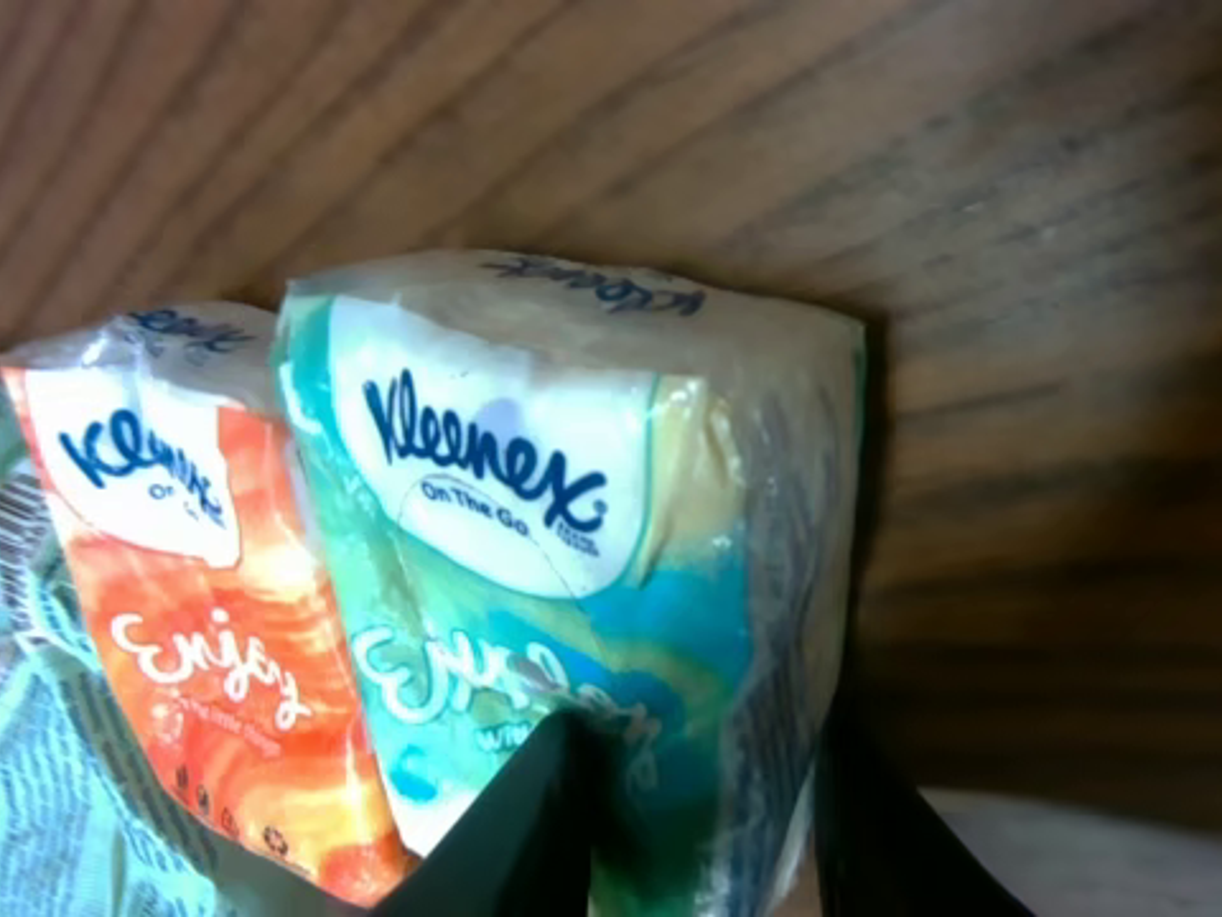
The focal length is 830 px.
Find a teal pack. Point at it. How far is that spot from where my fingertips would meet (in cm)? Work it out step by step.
Where the fingertips would meet: at (724, 758), depth ≈ 9.5 cm
Teal pack: at (576, 424), depth ≈ 6.7 cm
Ahead = object depth − fingertip depth = 6.7 − 9.5 = -2.8 cm
Right of the fingertips ≈ -1.2 cm
Down from the fingertips ≈ -3.7 cm
Distance = √(ahead² + right² + down²) = √((-2.8)² + (-1.2)² + (-3.7)²) = 4.8 cm
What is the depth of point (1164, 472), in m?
0.07
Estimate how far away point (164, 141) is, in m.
0.11
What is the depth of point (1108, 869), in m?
0.09
